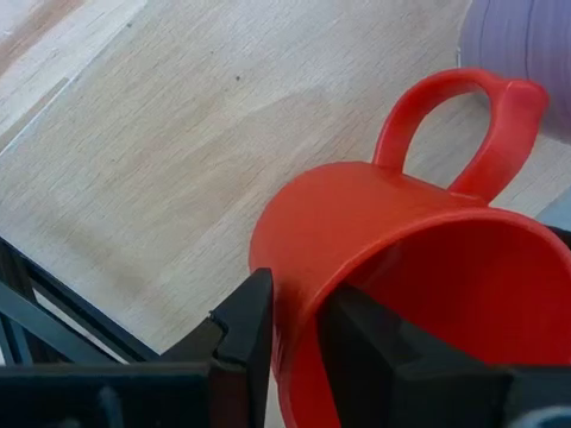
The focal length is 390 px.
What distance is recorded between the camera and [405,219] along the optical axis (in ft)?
0.29

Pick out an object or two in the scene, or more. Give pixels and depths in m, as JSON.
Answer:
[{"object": "handle", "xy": [457, 119], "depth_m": 0.183}]

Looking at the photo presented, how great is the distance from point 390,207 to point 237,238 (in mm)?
95

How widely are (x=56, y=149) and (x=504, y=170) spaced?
0.16 metres

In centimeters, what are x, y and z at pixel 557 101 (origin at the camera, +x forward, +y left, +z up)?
(12.3, -8.3, 3.4)

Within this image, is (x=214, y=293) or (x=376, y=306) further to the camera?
(x=214, y=293)

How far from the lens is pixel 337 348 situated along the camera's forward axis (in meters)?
0.08

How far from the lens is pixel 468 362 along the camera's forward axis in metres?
0.06

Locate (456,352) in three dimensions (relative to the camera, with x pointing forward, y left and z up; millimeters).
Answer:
(63, -27, -22)

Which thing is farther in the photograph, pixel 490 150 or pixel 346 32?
pixel 346 32

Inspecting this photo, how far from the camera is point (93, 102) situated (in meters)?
0.15

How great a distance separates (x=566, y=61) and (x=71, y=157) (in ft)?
0.57

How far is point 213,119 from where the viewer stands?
0.16m

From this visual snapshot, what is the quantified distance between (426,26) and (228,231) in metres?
0.12

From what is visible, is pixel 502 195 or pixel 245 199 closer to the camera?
pixel 245 199

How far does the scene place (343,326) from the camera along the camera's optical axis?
7.8cm

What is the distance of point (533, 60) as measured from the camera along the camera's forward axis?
125 mm

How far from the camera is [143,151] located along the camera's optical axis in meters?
0.16
